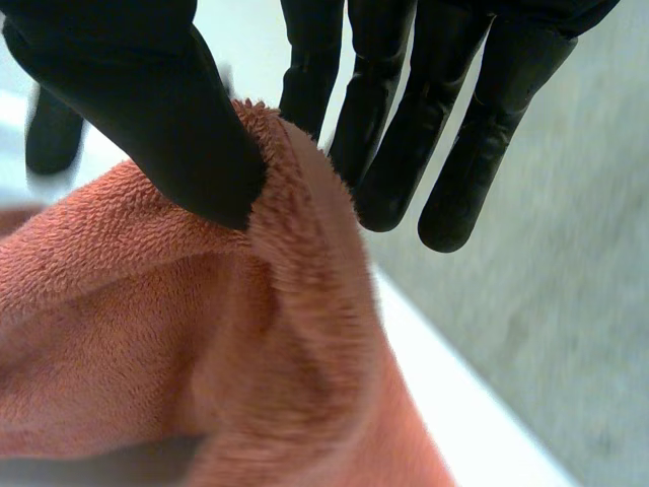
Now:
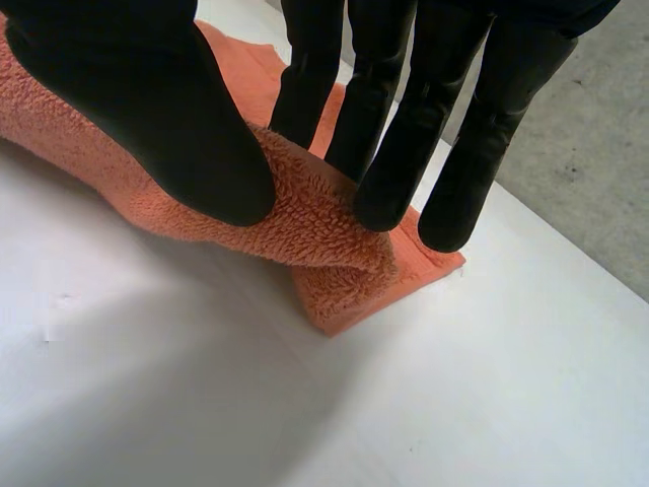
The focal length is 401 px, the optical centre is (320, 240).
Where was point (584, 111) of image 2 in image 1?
[615, 385]
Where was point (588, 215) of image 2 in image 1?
out of view
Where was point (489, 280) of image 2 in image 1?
out of view
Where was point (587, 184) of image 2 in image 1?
[626, 463]
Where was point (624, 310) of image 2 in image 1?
out of view
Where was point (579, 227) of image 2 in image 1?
out of view
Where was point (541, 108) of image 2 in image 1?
[571, 370]
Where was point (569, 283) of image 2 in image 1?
out of view
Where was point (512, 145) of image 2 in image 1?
[543, 399]
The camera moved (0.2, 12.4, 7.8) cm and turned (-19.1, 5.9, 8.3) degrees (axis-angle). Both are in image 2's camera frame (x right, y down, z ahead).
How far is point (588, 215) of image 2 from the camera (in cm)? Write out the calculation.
In image 1: out of view, so can't triangulate
Depth by eye ~ 55.7 cm
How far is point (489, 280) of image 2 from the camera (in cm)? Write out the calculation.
In image 1: out of view, so can't triangulate
Depth by eye ~ 40.4 cm
